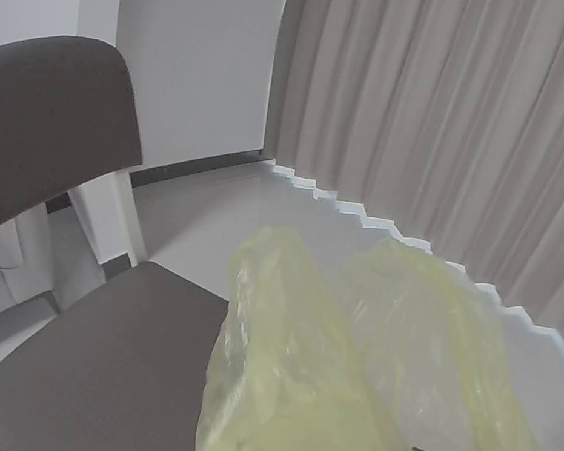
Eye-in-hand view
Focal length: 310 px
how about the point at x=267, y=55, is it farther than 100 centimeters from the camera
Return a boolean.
True
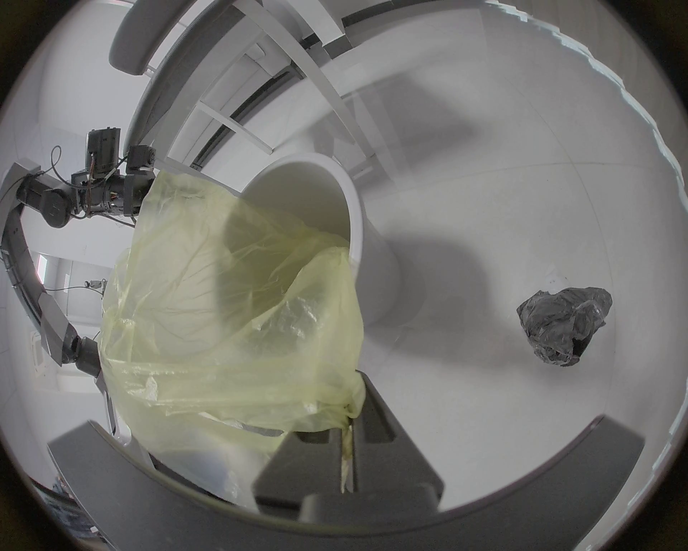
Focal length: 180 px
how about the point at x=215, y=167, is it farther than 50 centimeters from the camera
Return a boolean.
True
